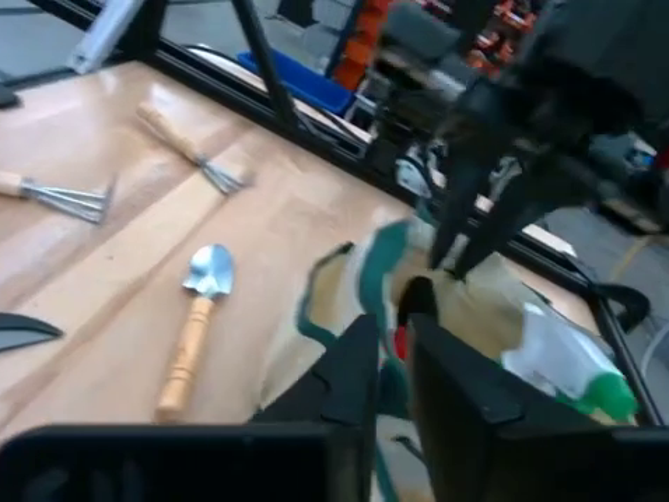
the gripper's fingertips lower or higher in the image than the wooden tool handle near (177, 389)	higher
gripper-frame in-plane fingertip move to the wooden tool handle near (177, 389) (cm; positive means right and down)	(-11.1, 11.3)
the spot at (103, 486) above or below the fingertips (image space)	below
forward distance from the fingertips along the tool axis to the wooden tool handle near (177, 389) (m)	0.126
